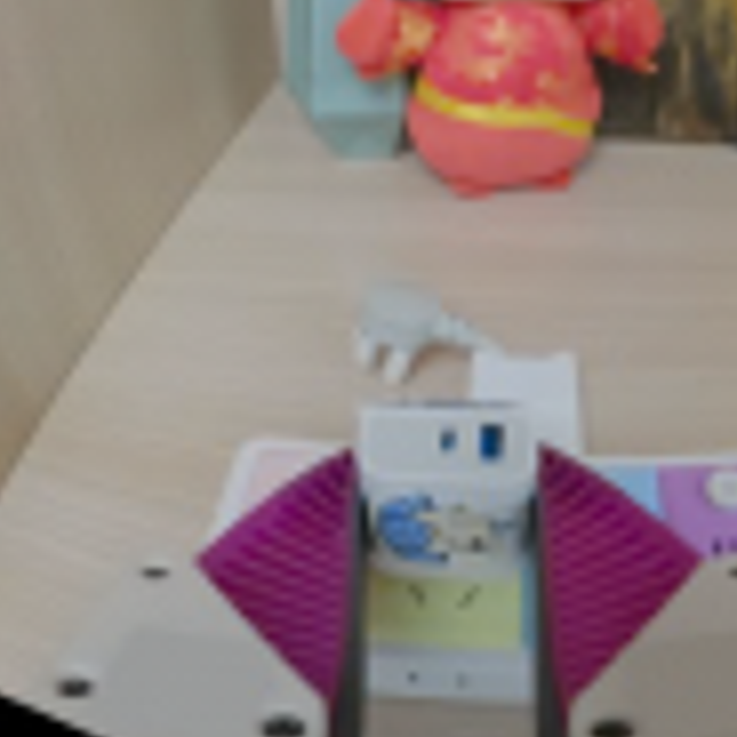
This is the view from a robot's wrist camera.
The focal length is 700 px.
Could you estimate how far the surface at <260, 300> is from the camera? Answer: 38.1cm
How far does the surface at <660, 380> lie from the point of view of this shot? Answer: 30.9cm
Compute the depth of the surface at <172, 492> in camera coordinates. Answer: 29.6cm
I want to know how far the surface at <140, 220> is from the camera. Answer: 40.2cm
